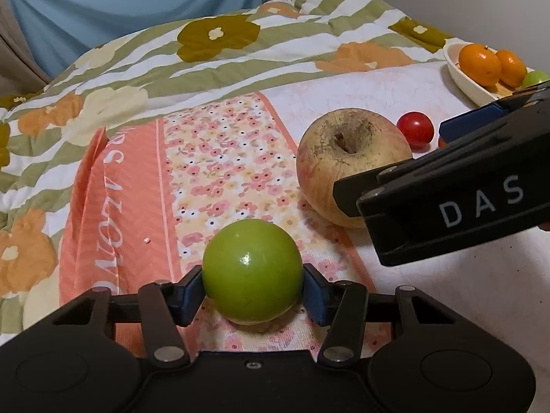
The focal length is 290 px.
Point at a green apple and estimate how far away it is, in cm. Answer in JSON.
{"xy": [253, 276], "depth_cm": 11.8}
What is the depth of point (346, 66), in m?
0.632
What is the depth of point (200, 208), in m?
0.207
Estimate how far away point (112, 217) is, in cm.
19.2
